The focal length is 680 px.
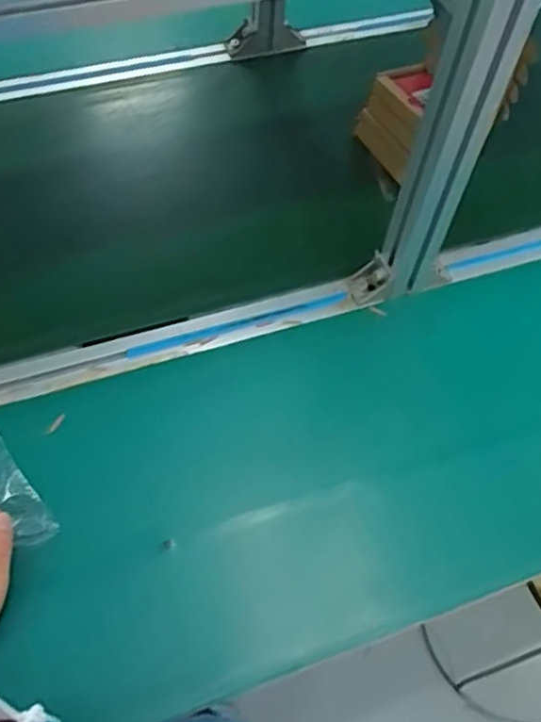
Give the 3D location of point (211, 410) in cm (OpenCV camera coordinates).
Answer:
(-5.8, 4.6, 68.2)

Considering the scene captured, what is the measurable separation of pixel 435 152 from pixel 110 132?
466 millimetres

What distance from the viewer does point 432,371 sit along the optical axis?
71.8 cm

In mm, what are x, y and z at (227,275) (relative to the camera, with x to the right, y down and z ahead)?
(-49, -99, 770)

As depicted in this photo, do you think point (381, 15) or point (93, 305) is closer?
point (93, 305)

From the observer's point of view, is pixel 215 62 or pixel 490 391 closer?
pixel 490 391

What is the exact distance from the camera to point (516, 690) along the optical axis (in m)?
1.314

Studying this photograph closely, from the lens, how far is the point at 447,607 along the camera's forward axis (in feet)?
1.974

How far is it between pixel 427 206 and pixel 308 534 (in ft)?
1.042

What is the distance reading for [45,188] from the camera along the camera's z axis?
79.0 cm

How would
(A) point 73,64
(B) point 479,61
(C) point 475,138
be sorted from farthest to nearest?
(A) point 73,64, (C) point 475,138, (B) point 479,61

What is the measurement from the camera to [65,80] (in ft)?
2.926

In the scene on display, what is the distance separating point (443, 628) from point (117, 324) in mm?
931

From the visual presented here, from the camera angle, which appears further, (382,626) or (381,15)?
(381,15)

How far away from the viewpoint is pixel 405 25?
40.01 inches

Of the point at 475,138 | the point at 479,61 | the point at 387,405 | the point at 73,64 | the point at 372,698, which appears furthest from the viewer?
the point at 372,698

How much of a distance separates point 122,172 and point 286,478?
435mm

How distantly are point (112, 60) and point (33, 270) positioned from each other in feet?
1.164

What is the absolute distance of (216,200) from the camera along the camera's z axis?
0.837m

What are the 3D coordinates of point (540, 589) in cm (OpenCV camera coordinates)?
(35.7, 29.7, 94.6)

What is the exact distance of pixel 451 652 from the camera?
1315 millimetres

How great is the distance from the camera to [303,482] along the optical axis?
0.661m

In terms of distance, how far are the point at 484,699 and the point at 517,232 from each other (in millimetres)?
926
